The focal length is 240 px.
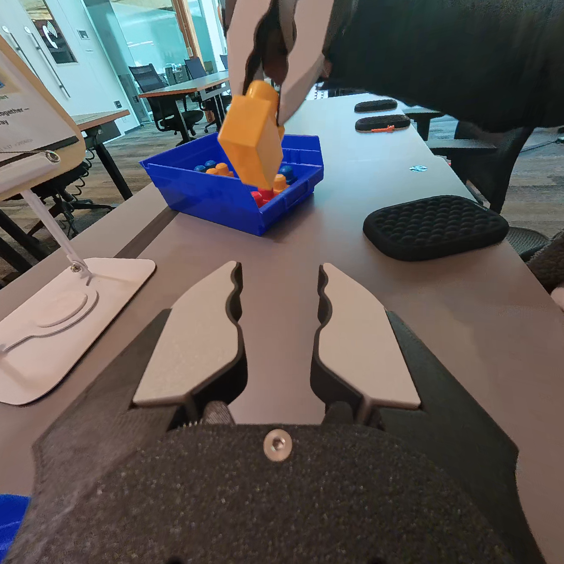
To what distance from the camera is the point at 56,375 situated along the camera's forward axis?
9.96 inches

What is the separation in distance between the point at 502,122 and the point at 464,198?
109 mm

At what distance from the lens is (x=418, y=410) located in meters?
0.060

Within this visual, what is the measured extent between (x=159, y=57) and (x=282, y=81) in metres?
6.748

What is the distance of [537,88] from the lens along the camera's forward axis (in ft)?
0.845

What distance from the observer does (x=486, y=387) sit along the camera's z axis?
0.657 ft

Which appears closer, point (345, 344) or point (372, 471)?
point (372, 471)

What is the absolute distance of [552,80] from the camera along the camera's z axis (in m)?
0.249

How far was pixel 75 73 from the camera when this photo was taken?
413.0 cm

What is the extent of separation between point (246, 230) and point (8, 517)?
14.70 inches

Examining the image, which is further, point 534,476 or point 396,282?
point 396,282

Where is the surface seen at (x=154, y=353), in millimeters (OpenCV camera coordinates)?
(-39, 22, 72)

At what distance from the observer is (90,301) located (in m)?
0.326

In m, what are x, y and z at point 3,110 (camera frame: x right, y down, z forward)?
(-0.293, -0.180, 0.249)

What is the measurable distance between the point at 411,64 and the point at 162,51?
6.781m

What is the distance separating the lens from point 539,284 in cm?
26.9

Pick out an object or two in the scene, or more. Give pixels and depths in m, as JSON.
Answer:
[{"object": "dark sleeve", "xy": [442, 55], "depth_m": 0.253}, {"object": "grey table", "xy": [464, 311], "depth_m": 0.255}, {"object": "blue bin", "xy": [213, 195], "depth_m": 0.396}, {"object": "orange block", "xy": [253, 143], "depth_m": 0.173}]
